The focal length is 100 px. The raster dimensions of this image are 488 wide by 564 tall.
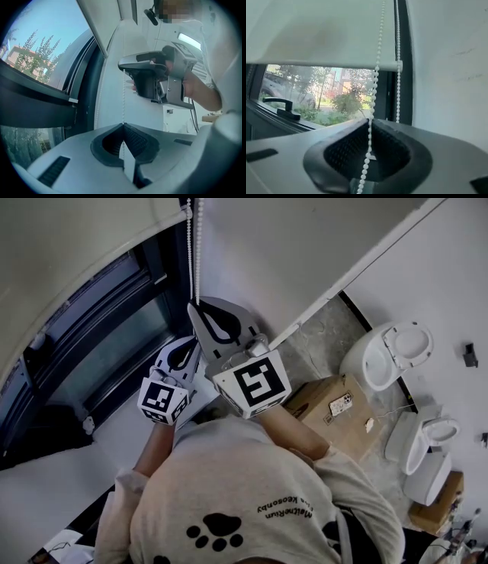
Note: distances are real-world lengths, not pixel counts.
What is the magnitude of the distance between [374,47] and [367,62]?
0.039 m

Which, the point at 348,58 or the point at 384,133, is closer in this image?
the point at 384,133

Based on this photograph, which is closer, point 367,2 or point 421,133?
point 421,133

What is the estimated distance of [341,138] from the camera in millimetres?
77

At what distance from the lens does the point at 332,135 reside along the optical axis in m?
0.077

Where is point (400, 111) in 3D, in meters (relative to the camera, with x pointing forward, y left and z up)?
(0.201, -0.063, -0.030)

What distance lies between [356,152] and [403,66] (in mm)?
179

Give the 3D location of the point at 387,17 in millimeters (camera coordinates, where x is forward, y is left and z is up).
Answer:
(204, -50, 192)

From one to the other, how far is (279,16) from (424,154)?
20.64 inches

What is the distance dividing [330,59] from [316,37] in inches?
3.27

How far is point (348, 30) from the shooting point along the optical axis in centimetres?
21.6

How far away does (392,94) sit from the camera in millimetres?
249

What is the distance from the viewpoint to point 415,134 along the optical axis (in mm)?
78

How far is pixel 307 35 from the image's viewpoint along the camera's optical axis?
227mm

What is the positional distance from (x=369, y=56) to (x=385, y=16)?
120 millimetres

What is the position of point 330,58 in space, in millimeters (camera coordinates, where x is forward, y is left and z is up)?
(214, 82, 82)

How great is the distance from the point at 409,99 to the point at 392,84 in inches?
2.65

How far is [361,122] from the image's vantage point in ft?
0.341

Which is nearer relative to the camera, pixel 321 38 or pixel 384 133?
pixel 384 133

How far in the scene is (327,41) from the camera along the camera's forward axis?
0.718 feet

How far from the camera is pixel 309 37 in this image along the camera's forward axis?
8.89 inches
